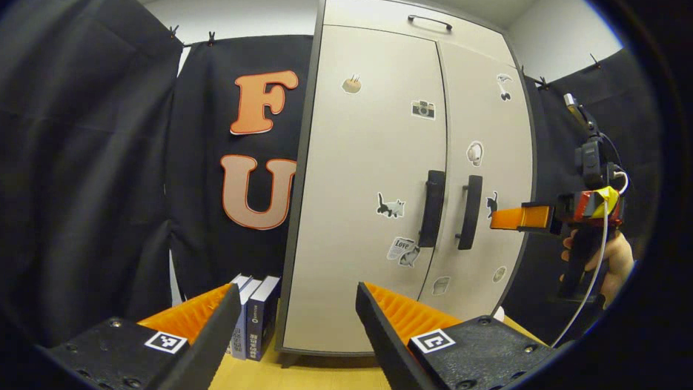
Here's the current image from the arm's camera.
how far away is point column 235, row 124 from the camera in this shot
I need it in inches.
Approximately 33.4 in.
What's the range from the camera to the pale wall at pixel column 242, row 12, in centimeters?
Approximately 84.9 cm.
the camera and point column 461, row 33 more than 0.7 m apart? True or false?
False
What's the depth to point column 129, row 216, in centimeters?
I'd say 57.6 cm.
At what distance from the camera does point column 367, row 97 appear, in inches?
Looks like 15.6 in.
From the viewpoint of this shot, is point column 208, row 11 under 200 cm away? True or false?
True
